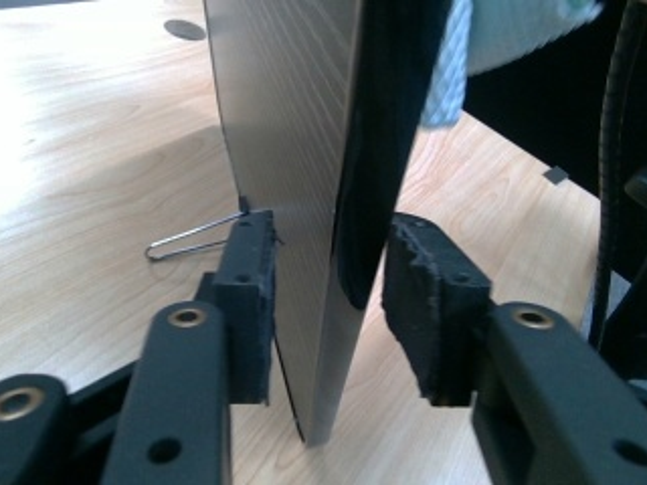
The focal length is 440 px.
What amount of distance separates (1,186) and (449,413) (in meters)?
0.329

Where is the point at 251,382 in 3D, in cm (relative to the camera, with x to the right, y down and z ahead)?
(-1.3, 2.5, 7.9)

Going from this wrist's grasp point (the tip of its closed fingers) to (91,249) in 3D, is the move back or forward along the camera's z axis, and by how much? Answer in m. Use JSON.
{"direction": "forward", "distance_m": 0.156}

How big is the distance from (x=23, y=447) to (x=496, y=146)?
61.1cm

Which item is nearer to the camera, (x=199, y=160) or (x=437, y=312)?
(x=437, y=312)

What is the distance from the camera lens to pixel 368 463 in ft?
0.808

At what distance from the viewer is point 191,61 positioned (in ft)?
1.515

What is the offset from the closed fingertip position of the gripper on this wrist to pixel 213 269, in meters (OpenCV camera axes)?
(-0.075, 0.016, 0.181)

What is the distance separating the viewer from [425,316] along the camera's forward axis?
8.5 cm

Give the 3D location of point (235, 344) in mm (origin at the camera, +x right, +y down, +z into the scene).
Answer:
(-16, 18, 76)

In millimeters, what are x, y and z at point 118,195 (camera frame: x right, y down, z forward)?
(-148, -34, 305)

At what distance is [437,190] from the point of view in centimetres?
46.2

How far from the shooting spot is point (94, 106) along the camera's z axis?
0.358 m

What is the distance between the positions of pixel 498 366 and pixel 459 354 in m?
0.012

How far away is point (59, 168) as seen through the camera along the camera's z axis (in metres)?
0.301

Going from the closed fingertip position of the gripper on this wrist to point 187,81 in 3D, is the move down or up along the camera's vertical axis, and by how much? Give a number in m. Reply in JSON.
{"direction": "up", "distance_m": 0.165}

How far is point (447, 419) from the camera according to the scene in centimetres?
28.5

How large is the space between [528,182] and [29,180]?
1.705 ft

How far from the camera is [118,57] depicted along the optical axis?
0.419 m

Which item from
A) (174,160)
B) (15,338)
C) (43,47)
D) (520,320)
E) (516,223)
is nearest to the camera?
(520,320)

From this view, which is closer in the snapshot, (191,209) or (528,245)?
(191,209)

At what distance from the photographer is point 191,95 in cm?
41.8

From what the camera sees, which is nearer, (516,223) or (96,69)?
(96,69)

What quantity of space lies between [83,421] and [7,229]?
25.5cm

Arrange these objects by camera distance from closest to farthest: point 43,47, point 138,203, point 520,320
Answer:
point 520,320 → point 138,203 → point 43,47

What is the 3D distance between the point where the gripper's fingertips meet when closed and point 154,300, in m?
0.186

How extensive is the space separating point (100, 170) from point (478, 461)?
322 millimetres
